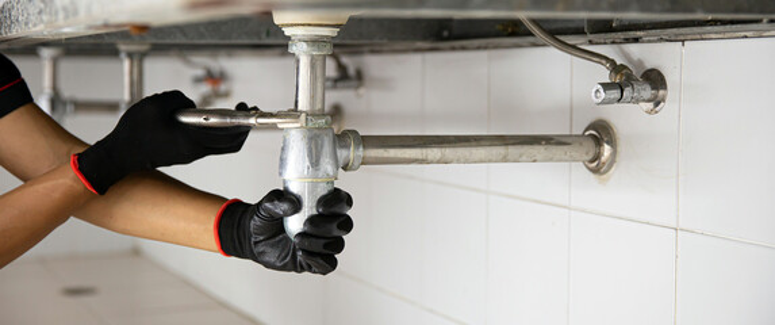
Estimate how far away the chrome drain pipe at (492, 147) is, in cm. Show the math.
Opposite edges: (336, 147), (616, 147)
Real size ≈ 26.6 cm
Size in pixels = 616 − 336 = 280 px
Focal length ≈ 820 px
Distance from the camera = focal length × real size / size in pixels = 820 × 26.6 / 280 = 77.9 cm
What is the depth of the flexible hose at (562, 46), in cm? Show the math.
Opposite edges: (519, 18), (617, 66)
Real size ≈ 11.1 cm
Size in pixels = √((617 − 519)² + (66 − 18)²) = 109 px
Distance from the camera = focal length × real size / size in pixels = 820 × 11.1 / 109 = 83.5 cm
